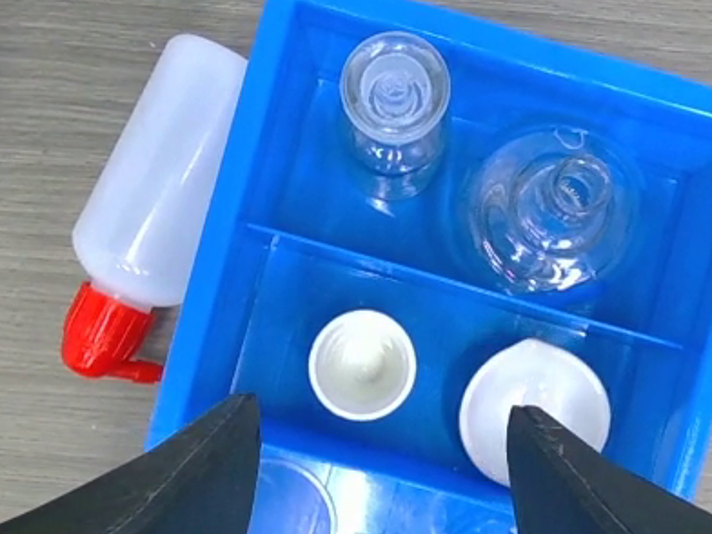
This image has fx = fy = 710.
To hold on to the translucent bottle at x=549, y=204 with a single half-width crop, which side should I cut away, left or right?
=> Left.
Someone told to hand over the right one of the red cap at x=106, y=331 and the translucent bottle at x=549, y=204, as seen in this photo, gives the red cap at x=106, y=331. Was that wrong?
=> Yes.
